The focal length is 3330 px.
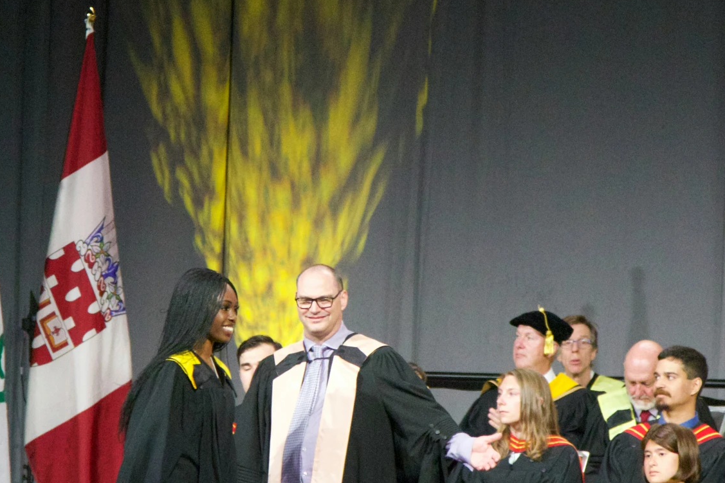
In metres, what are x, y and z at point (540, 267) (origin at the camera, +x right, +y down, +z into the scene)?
(0.98, 0.14, 18.24)

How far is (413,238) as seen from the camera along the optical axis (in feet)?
59.8

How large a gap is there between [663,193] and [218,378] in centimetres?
785

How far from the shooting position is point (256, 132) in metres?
18.4

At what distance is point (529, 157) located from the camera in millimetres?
18315

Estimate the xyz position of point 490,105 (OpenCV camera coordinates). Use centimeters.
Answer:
(70, -75, 1827)

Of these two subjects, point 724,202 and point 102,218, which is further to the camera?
point 724,202

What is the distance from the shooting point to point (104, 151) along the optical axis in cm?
1532

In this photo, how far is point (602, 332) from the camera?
59.5ft

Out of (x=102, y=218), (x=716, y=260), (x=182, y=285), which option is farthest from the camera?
(x=716, y=260)

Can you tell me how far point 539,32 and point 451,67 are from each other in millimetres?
531

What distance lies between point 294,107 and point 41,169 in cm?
157

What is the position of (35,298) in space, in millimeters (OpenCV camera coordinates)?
(-1712, 296, 17387)

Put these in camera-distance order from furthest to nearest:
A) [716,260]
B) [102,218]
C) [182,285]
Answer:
[716,260] → [102,218] → [182,285]

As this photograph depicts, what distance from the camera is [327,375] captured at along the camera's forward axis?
11.0 m

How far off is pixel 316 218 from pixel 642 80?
195cm

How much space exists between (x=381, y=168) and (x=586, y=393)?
10.2 ft

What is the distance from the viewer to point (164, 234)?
60.0ft

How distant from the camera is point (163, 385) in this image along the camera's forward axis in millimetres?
10326

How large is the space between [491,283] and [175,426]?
808 centimetres

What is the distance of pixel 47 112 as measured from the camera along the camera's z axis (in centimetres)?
1770

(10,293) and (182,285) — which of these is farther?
(10,293)
